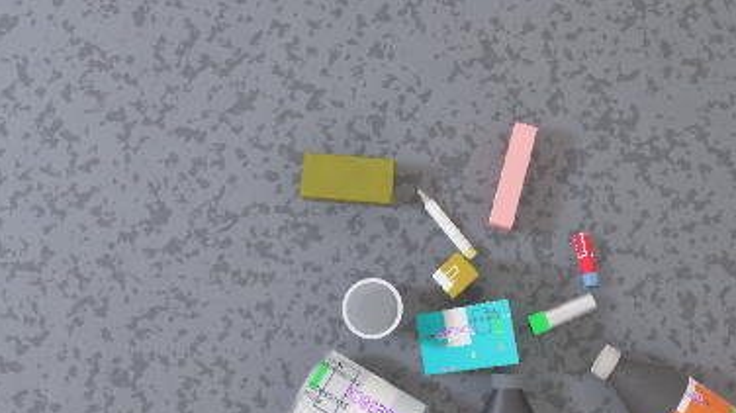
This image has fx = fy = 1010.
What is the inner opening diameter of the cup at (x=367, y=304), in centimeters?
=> 4.8
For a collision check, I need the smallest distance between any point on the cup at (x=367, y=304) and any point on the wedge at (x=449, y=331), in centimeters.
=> 1.8
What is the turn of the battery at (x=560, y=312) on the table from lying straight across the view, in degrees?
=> 21
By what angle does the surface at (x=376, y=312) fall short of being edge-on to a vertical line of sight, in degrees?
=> 89
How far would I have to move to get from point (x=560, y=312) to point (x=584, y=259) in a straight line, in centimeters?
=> 5.6
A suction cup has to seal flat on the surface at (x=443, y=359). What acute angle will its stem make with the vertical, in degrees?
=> 40
